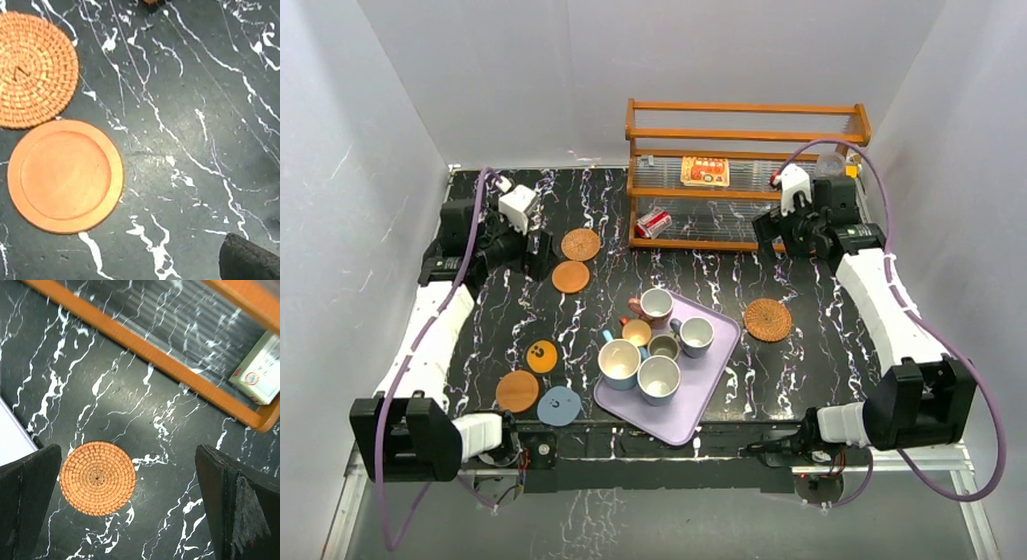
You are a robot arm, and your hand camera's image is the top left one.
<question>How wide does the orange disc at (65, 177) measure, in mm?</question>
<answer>89mm</answer>
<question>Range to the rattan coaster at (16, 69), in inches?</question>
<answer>13.9in</answer>
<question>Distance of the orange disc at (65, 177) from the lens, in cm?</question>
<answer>34.2cm</answer>
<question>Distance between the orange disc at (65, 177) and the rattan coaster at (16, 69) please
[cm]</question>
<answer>9.6cm</answer>
